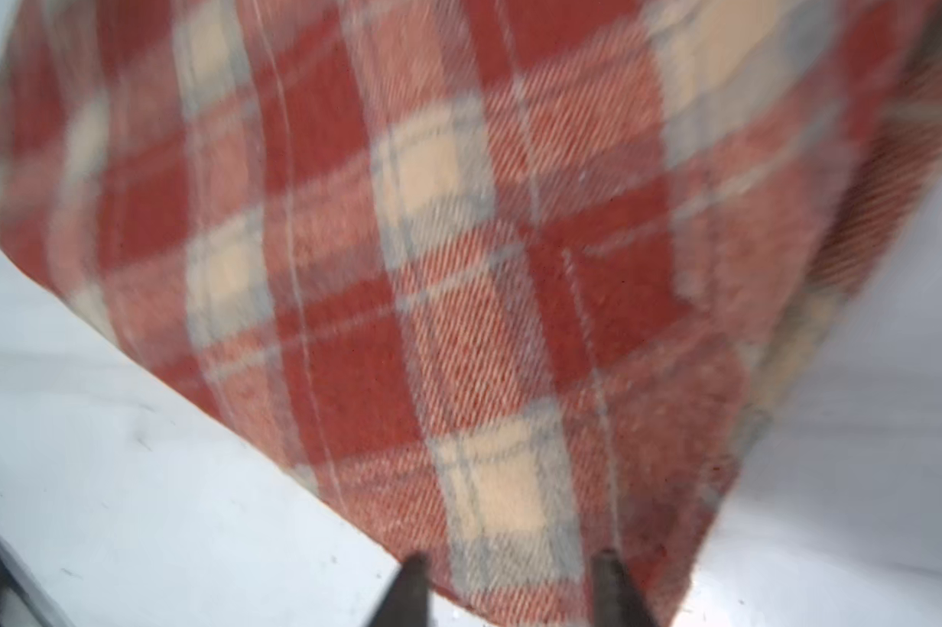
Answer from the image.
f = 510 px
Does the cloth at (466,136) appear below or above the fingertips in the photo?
above
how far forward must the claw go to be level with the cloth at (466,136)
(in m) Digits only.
0.097
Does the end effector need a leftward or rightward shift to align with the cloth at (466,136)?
left
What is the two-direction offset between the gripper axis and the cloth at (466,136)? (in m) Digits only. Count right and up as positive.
-0.015, 0.056
